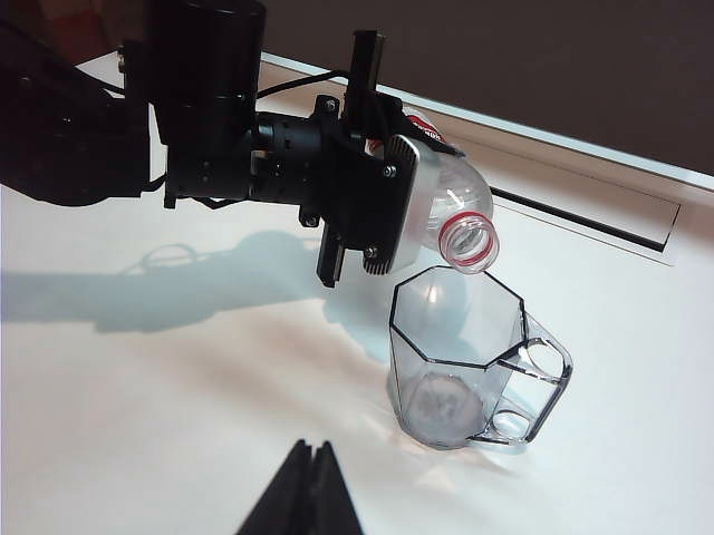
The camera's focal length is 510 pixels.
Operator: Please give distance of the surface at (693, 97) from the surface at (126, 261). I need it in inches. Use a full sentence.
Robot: Going straight from the surface at (693, 97) to the surface at (126, 261) covers 22.8 in.
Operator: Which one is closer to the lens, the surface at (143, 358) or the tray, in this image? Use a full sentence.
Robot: I don't see any tray in this image.
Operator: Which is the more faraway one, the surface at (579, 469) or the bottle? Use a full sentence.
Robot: As for the surface at (579, 469) and the bottle, the farther away is the surface at (579, 469).
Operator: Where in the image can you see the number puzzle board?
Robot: I don't see the number puzzle board anywhere in the frame.
